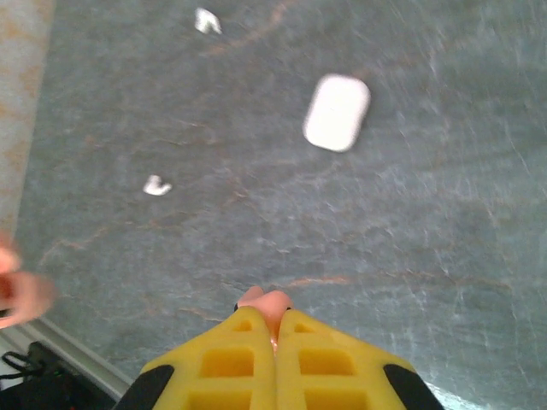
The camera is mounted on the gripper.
Find the distance between pixel (502,228) and the camera. Reply in plain English.
Answer: The depth of pixel (502,228) is 0.224 m.
For this image, determine the depth of pixel (214,58). Reply in plain English.
Answer: The range from the camera to pixel (214,58) is 0.362 m.
Say the depth of the shut white case at (337,111). Reply in plain English.
Answer: The camera sees the shut white case at (337,111) at a depth of 0.268 m.
Camera-to-pixel (420,340) range? Reply in plain English.
Answer: Pixel (420,340) sits 0.243 m from the camera.
distance the shut white case at (337,111) and pixel (255,27)
Reply in plain English.
Answer: Taking depth into account, the shut white case at (337,111) and pixel (255,27) are 0.145 m apart.
In this image, which is closer: pixel (374,30) or pixel (223,89)? Reply in plain English.
Answer: Of pixel (223,89) and pixel (374,30), the one nearer the lens is pixel (374,30).
Distance of pixel (255,27) from camera < 0.2 m? Yes or no?
Answer: no
Depth estimate for pixel (500,90), please. Reply in plain English.
Answer: Pixel (500,90) lies at roughly 0.229 m from the camera.
